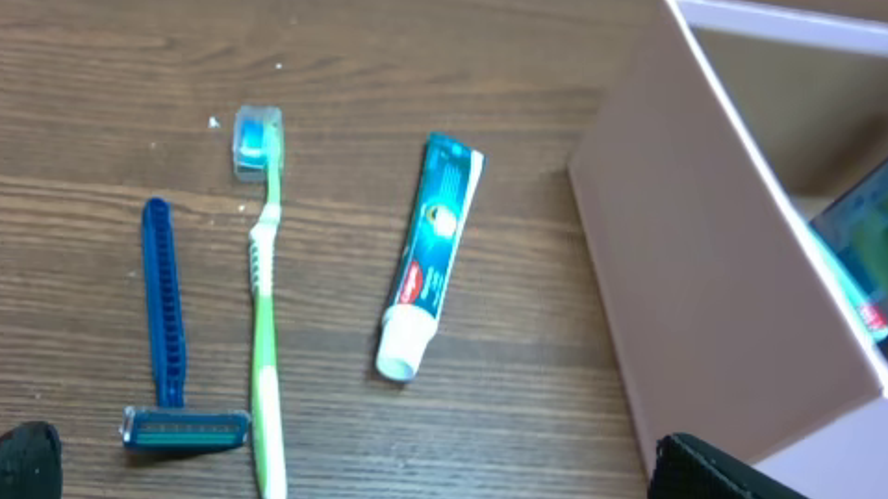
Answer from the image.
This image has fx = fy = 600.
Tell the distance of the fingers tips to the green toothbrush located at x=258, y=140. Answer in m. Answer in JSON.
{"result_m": 0.216}
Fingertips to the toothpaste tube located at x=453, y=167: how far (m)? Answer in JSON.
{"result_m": 0.222}
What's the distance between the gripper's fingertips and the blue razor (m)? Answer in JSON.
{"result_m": 0.117}
